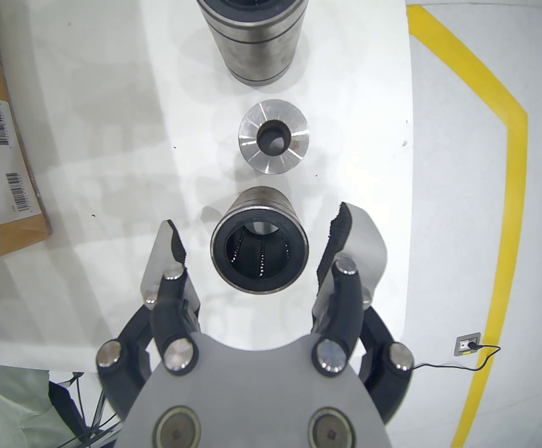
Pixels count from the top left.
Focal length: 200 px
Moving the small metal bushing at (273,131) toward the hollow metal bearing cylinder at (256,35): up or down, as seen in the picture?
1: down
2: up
2
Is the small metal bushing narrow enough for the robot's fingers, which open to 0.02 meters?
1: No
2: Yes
1
